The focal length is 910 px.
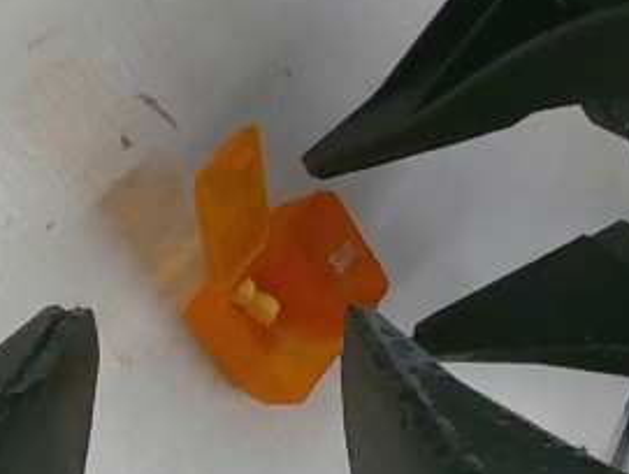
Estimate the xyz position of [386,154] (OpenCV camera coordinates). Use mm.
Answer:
(18, -21, 238)

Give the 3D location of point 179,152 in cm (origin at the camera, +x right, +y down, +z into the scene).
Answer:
(-4.0, -2.5, 26.5)

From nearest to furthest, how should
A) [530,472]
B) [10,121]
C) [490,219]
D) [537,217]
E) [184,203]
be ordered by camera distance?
[530,472]
[10,121]
[184,203]
[490,219]
[537,217]

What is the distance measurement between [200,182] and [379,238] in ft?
0.383

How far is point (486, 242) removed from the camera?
1.195ft

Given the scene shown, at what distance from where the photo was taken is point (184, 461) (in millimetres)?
247

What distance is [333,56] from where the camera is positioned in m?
0.320

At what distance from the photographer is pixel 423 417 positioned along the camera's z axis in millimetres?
98

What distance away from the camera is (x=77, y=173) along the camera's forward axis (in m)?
0.239

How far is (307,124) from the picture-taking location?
30.5 cm

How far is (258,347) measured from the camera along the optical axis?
24.7 centimetres

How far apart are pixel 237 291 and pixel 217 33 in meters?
0.087

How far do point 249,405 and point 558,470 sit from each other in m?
0.189

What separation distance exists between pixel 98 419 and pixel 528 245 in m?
0.213

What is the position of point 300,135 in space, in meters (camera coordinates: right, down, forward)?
(-0.005, -0.033, 0.301)

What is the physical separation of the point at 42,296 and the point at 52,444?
0.118 m

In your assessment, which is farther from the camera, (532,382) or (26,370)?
(532,382)

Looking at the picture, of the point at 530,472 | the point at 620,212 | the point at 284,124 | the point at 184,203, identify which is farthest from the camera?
the point at 620,212

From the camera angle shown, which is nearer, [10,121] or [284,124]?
[10,121]

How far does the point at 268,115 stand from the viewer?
0.292m

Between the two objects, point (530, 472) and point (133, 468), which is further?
point (133, 468)

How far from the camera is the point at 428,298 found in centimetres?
33.3

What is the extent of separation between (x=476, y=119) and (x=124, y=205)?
0.316 feet
